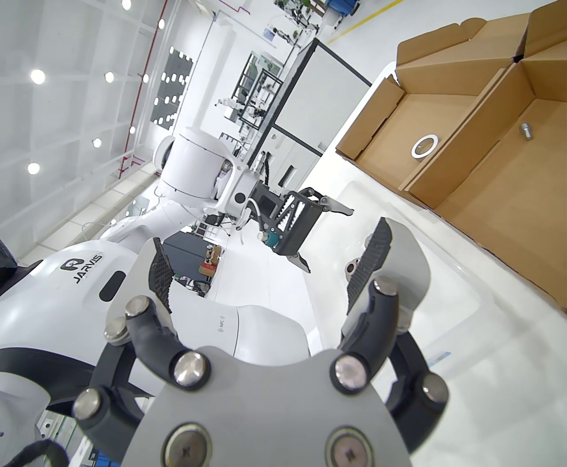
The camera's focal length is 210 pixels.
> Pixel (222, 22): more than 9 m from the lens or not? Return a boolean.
false
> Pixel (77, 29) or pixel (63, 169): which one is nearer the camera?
pixel (77, 29)
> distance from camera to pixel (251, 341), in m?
0.45 m
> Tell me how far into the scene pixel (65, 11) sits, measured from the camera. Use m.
2.97 m
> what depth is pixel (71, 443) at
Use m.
2.58 m
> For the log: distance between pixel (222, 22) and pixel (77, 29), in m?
3.14 m
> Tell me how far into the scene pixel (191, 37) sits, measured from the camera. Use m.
5.11 m
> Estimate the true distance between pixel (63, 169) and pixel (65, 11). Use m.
2.97 m
